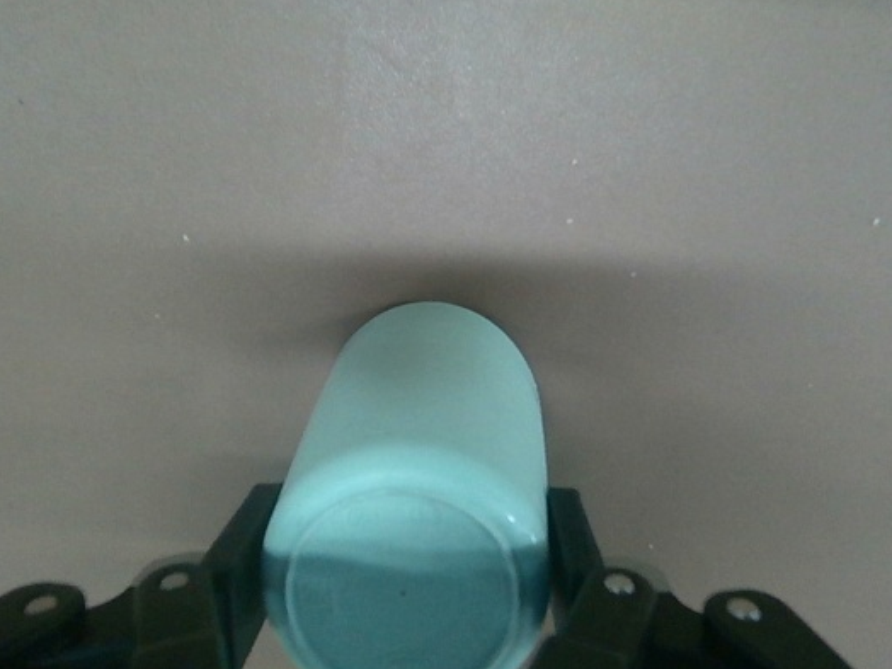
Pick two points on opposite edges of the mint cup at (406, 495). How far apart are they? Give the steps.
Real span ≈ 5.1 cm
Edge pixels: (281, 495), (545, 495)
Span in the image = 545 - 281 = 264 px
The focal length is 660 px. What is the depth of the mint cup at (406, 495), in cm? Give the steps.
Distance = focal length × real span / span in the image = 660 × 5.1 / 264 = 12.7 cm
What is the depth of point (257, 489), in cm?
14.9
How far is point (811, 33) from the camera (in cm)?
18.3
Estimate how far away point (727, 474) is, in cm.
20.1
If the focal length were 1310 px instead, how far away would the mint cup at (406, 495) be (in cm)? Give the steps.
Distance = focal length × real span / span in the image = 1310 × 5.1 / 264 = 25.3 cm
